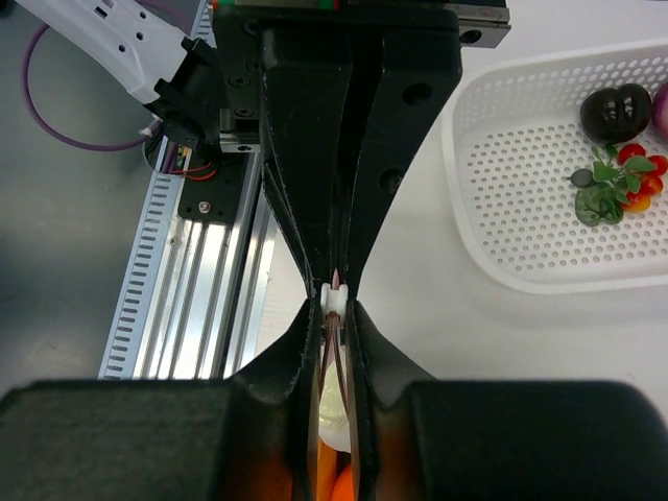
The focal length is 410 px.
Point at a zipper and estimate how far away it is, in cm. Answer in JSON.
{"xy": [334, 344], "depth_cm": 14.6}
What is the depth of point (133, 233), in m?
0.49
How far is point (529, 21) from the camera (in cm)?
51.8
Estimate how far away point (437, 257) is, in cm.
45.7
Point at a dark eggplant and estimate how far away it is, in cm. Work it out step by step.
Pixel: (616, 110)
Edges: (611, 87), (621, 142)
Apparent span = sqrt((621 - 611)^2 + (142 - 87)^2) = 56 px
Physical span: about 5.8 cm
Depth = focal length * physical span / apparent span = 410 * 5.8 / 56 = 42.5 cm
